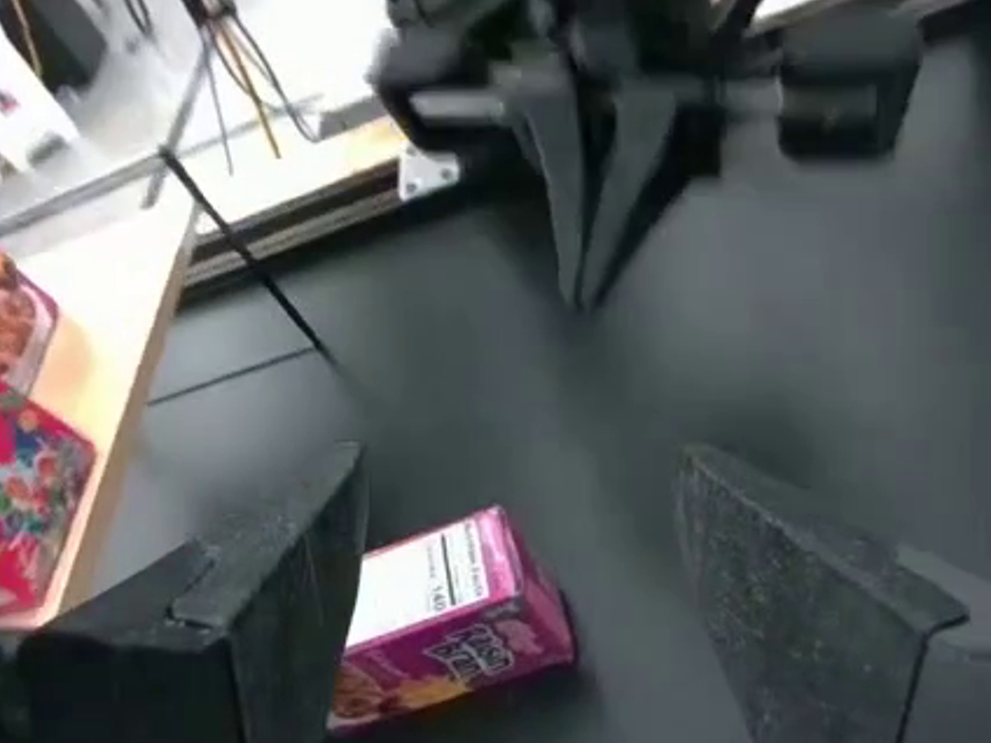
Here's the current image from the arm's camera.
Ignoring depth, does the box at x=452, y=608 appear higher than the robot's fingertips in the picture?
No.
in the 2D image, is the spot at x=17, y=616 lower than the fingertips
Yes.
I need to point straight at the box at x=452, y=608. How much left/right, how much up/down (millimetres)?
Left: 11 mm, down: 141 mm.
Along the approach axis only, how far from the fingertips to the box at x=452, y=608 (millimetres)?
144 mm.
